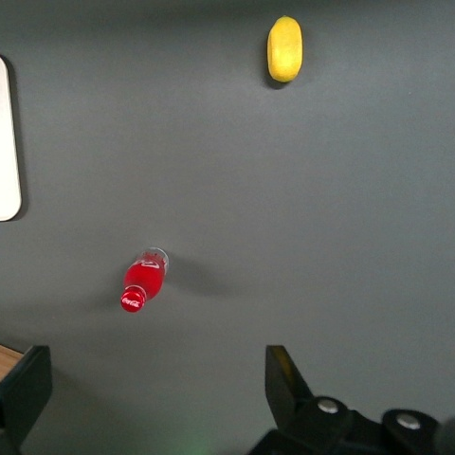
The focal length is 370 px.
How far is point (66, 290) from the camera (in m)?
0.629
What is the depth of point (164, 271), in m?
0.549
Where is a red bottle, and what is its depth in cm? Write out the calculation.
Position in the image: (144, 279)
Opposite edges: (126, 274), (161, 285)
Size in pixels = sqrt((161 - 126)^2 + (285 - 274)^2) = 37 px
Actual size: about 5.1 cm
Distance from the camera = focal length * actual size / size in pixels = 370 * 5.1 / 37 = 51.0 cm
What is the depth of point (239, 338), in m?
0.628
